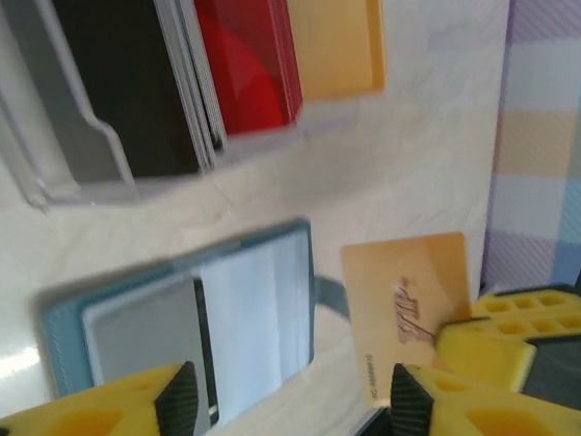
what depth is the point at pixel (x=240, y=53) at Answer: Roughly 0.138 m from the viewpoint.
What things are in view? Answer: Cards, a clear holder, a blue-grey case, checked cloth, yellow gripper parts
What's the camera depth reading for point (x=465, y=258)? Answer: Somewhere near 0.176 m.
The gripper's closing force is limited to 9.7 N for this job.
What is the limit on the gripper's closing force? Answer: The closing force is limited to 9.7 N.
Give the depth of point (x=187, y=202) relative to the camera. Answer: It's 0.196 m away.
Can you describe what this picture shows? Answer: A gripper with yellow and black parts is above a pale surface, near a gold card, an open blue-grey case and a clear holder with dark and red items inside.
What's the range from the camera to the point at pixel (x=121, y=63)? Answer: Estimated at 0.117 m.
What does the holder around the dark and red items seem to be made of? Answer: It seems to be made of clear plastic.
